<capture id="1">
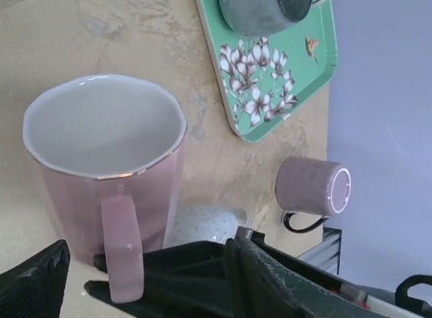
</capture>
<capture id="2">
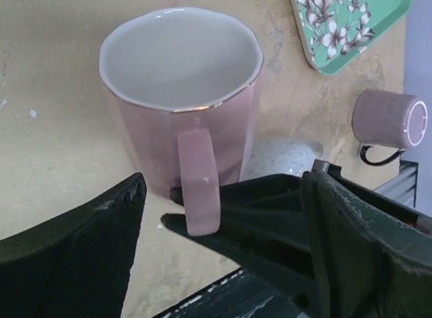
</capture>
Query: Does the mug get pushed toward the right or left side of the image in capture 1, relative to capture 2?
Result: Left.
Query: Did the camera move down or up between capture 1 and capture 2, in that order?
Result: Down.
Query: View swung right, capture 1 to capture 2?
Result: No.
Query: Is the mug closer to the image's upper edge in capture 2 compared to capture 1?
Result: Yes.
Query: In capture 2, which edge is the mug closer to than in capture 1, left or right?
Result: Right.
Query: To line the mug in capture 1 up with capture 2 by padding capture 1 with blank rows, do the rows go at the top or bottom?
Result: Bottom.
